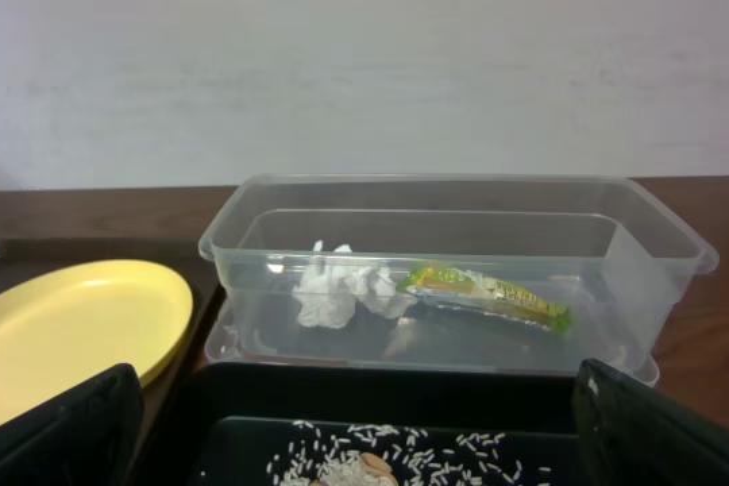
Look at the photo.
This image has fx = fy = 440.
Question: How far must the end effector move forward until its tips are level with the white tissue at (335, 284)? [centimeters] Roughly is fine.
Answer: 18 centimeters along the approach axis.

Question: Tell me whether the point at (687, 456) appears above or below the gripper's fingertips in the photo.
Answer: The point at (687, 456) appears below the gripper's fingertips in the photo.

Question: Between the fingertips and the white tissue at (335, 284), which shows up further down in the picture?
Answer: In the picture, the fingertips appear further down.

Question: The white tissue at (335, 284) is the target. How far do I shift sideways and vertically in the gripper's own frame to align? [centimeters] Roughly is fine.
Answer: The gripper should go 1 centimeter to the left and 7 centimeters down.

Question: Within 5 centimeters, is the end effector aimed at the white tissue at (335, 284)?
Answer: Nope

